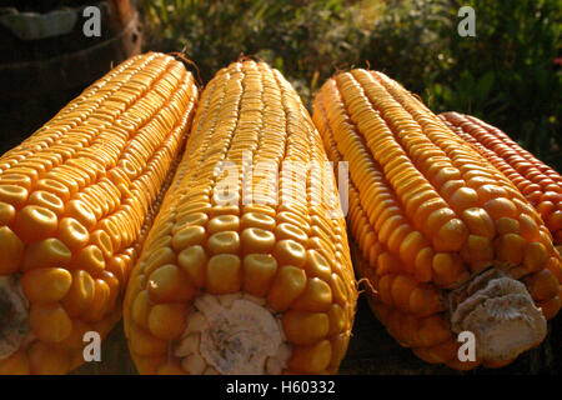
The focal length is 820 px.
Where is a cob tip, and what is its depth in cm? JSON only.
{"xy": [497, 315], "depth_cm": 20.8}
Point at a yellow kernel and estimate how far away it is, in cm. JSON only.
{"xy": [46, 284], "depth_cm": 19.2}
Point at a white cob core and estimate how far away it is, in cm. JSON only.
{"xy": [232, 338], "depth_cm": 19.1}
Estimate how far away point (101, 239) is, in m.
0.211
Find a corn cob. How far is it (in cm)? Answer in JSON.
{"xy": [244, 245], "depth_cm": 19.4}
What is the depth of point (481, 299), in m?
0.210
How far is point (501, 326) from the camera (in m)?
0.208
